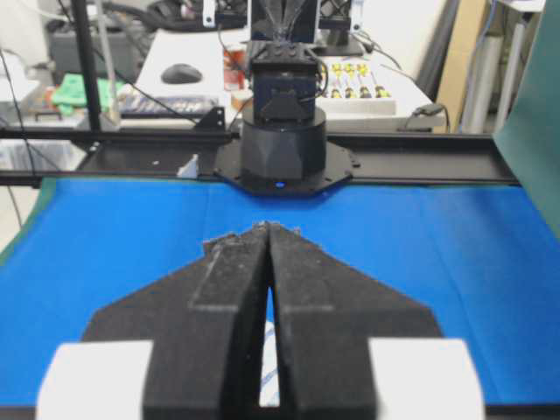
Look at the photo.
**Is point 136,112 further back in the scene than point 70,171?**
yes

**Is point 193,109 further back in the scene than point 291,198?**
yes

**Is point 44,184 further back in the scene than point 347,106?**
no

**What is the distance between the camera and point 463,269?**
I'd estimate 61.2 cm.

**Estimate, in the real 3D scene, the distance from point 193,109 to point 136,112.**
Straight line: 11.6 cm.

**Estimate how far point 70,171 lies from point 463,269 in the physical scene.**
About 56.9 cm, straight-line.

